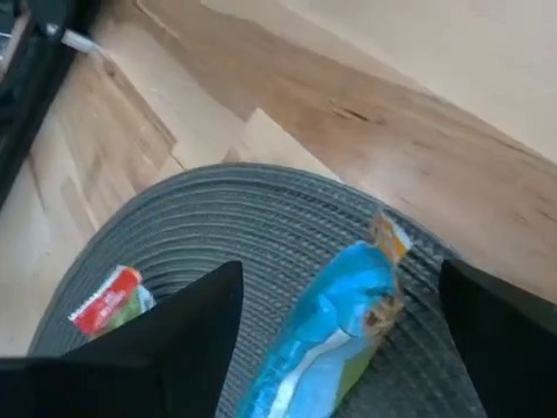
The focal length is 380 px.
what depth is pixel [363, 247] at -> 11.3 centimetres
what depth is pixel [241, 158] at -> 17.9 centimetres
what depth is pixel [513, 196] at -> 10.5 centimetres
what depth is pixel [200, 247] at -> 18.4 centimetres
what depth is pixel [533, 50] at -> 10.8 centimetres
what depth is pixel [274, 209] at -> 15.9 centimetres
